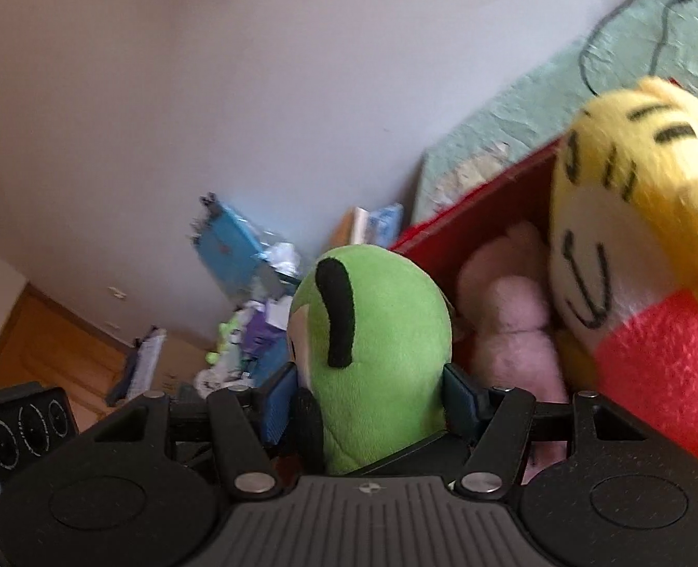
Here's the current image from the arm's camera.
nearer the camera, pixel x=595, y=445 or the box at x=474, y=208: pixel x=595, y=445
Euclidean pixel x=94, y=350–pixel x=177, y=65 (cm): 171.1
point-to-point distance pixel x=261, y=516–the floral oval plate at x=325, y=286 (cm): not in this picture
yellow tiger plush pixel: x=656, y=250
